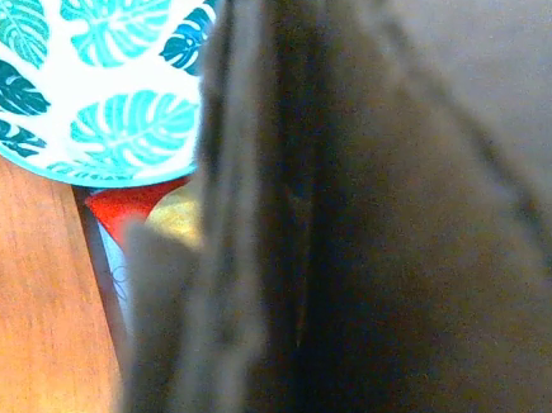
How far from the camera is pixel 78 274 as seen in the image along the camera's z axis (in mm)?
175

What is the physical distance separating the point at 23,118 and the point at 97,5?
2.53 inches

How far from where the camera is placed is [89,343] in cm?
16.7

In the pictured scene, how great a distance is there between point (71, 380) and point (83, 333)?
0.02 m

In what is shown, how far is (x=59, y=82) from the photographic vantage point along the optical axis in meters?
0.20

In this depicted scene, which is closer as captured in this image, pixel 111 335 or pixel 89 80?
pixel 111 335

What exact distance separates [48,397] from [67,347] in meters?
0.02

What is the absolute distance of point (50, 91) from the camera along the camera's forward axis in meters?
0.19

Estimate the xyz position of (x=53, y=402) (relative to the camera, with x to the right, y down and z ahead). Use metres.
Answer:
(-0.073, 0.065, 0.162)

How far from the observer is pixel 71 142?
0.601 feet

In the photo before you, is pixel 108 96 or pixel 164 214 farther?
pixel 108 96

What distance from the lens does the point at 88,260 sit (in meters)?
0.18

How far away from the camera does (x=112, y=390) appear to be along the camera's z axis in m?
0.16

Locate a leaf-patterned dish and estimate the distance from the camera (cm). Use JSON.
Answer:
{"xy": [80, 47], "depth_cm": 20.7}

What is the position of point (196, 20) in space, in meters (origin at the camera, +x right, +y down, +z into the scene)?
(-0.033, -0.078, 0.213)

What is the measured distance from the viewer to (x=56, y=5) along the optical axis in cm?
19.8

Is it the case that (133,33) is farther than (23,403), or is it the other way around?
(133,33)

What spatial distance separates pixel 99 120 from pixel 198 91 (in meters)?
0.04
